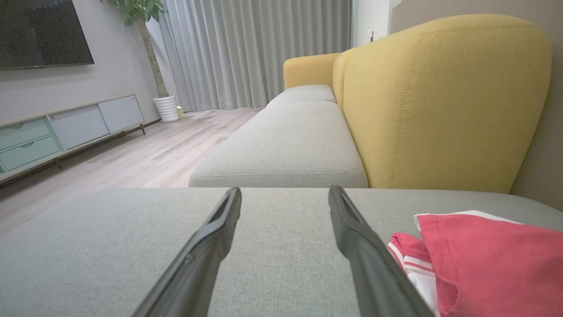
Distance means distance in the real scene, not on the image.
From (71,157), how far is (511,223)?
123.74 inches

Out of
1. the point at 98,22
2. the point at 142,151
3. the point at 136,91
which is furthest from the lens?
the point at 136,91

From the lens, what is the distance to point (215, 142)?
2.132 meters

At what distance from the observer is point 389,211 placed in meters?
0.358

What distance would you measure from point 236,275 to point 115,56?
3.545 m

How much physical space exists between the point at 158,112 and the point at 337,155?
11.661 ft

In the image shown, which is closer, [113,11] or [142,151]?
[142,151]

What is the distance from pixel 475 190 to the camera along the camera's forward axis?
0.489 meters

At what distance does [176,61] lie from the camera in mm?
3677

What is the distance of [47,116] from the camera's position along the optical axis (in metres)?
1.684

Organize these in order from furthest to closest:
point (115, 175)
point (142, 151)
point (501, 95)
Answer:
point (142, 151), point (115, 175), point (501, 95)

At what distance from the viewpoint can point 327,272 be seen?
0.259 metres

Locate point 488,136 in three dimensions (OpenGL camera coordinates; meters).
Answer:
(0.424, 0.082, -0.430)

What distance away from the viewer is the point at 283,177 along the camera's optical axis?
2.026 feet

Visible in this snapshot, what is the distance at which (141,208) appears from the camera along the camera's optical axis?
0.452 m

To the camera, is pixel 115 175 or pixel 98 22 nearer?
pixel 115 175

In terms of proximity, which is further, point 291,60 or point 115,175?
point 291,60

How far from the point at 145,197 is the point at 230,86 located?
3659mm

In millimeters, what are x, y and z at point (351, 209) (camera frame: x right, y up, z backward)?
(29, -14, -91)

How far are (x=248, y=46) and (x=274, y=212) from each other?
146.25 inches

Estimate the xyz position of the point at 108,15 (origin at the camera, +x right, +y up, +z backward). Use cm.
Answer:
(-213.5, 198.6, -254.1)

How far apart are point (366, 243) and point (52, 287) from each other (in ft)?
1.395

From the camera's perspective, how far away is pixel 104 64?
8.273 feet
